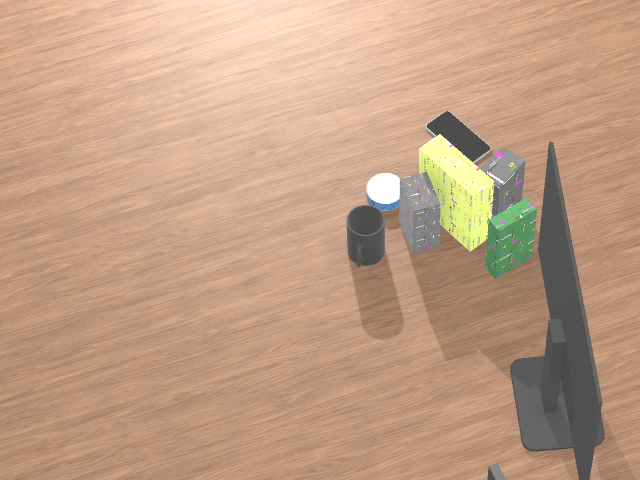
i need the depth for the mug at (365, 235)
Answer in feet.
14.2
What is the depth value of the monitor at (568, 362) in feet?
13.0
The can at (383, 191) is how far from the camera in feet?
14.8
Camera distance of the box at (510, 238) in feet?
14.1
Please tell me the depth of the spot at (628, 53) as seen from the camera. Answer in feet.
15.6
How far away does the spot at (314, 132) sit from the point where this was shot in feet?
15.2
